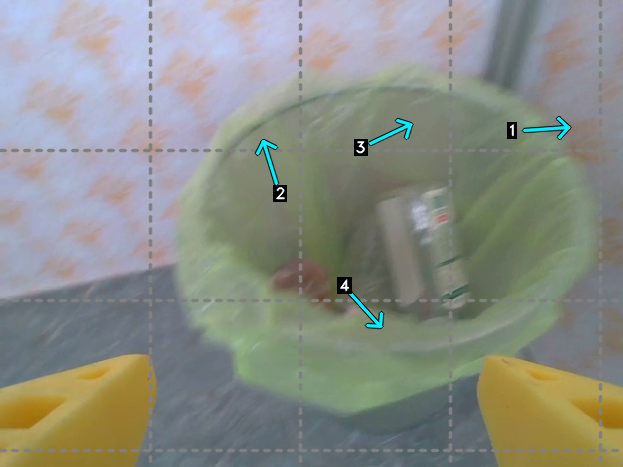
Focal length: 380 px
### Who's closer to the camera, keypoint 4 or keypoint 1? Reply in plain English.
Keypoint 4, it seems.

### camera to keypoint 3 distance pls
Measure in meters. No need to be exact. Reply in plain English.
I'd estimate 0.37 m.

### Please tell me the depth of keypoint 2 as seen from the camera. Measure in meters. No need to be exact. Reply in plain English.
The camera is 0.34 m from keypoint 2.

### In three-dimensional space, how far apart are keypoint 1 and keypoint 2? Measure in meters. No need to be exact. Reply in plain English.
My estimate is 0.30 m.

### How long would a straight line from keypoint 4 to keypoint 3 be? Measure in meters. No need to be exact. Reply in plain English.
Straight line: 0.24 m.

